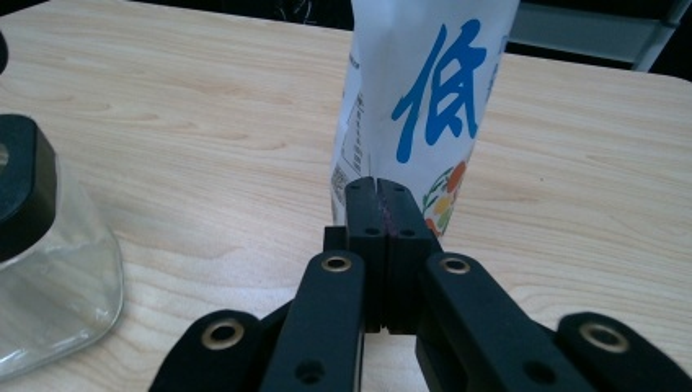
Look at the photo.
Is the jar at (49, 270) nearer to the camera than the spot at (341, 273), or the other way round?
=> the spot at (341, 273)
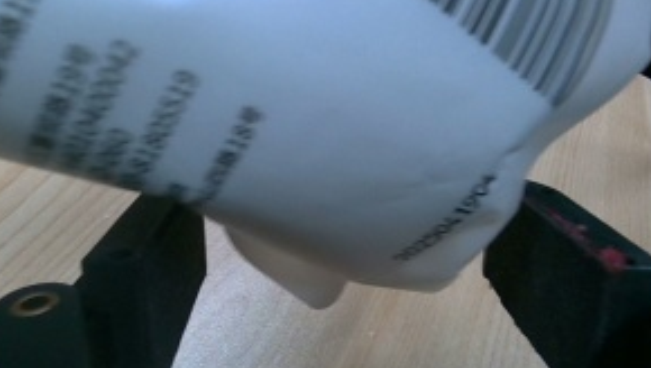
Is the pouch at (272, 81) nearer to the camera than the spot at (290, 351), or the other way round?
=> the pouch at (272, 81)
